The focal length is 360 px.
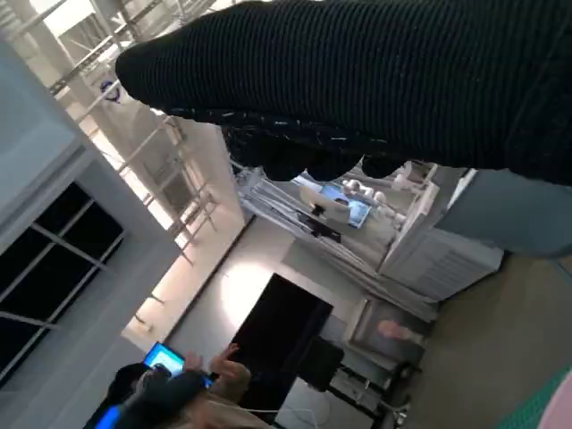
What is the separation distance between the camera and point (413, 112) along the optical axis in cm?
6.5

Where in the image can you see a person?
(192, 383)

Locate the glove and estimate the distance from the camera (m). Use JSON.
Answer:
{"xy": [357, 81], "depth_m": 0.067}

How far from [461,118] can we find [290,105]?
1.27 inches

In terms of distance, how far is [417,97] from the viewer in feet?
0.21

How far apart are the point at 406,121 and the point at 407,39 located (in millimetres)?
14

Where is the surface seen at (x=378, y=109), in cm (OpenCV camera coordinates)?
(1.8, -1.9, 6.7)

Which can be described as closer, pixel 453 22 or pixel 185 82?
pixel 453 22

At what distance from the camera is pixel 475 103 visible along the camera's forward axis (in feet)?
0.20

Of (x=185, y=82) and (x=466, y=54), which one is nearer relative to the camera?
(x=466, y=54)

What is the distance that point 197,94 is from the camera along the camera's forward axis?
0.270 feet

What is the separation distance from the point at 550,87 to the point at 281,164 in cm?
8.1

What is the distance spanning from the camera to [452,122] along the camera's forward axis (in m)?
0.06

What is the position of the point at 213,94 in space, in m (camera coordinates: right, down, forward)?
(-0.016, -0.027, 0.081)

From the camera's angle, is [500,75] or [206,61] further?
[206,61]

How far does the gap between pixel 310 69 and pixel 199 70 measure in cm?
2.6

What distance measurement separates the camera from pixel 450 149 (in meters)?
0.07

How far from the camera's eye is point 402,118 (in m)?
0.07

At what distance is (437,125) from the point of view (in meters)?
0.07
